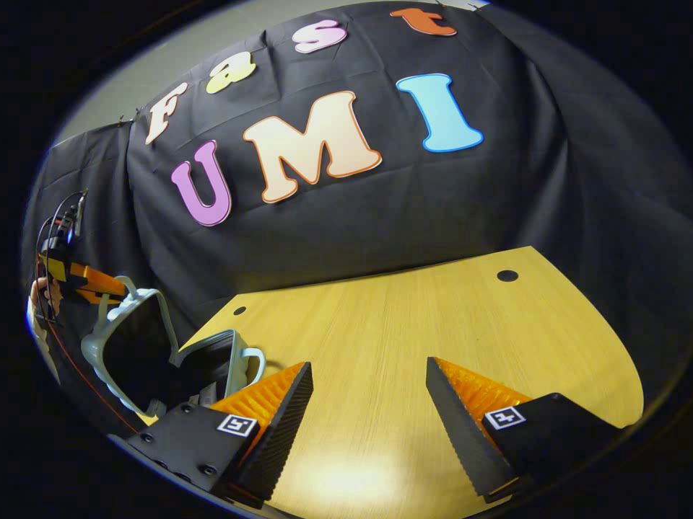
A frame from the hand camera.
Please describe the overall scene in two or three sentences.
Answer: A wide-angle view shows a light wooden tabletop in front of a black fabric backdrop decorated with large colourful letters. Two black and orange gripper fingers bearing square black-and-white markers extend from the bottom of the view. At the left, a pale grey-green basket-like container is held near another orange and black gripper.
The worktop at (409,339) — depth?
Answer: 40.6 centimetres
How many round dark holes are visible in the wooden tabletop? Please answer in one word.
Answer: Two
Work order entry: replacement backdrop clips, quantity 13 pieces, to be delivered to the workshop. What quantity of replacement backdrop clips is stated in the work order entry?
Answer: The work order entry states a quantity of 13 pieces.
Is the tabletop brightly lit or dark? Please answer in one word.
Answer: Bright
From the worktop at (409,339), how far is the surface at (356,261)?
Answer: 35.6 centimetres
distance from camera to the surface at (449,344)?
Answer: 35.6 centimetres
